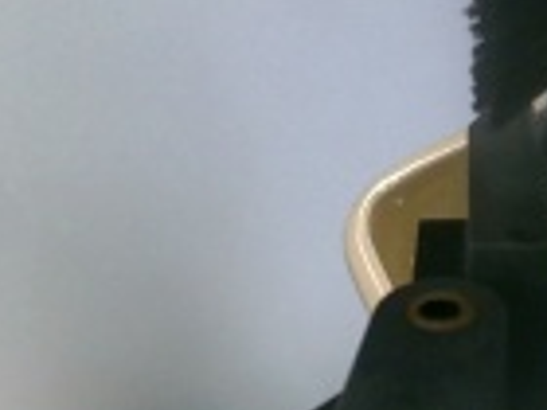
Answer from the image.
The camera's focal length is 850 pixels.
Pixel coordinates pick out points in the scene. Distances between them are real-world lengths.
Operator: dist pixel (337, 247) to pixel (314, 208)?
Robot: The distance from pixel (337, 247) to pixel (314, 208) is 2.0 cm.
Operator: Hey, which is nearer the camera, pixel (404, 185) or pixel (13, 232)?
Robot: Of pixel (404, 185) and pixel (13, 232), the one in front from the camera's view is pixel (404, 185).
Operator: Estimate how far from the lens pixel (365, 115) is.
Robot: Relative to the camera, pixel (365, 115) sits at a depth of 34.2 cm.
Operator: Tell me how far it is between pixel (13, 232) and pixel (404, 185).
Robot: Straight-line distance, pixel (13, 232) to pixel (404, 185): 21.9 cm.
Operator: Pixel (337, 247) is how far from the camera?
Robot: Pixel (337, 247) sits 31.3 cm from the camera.
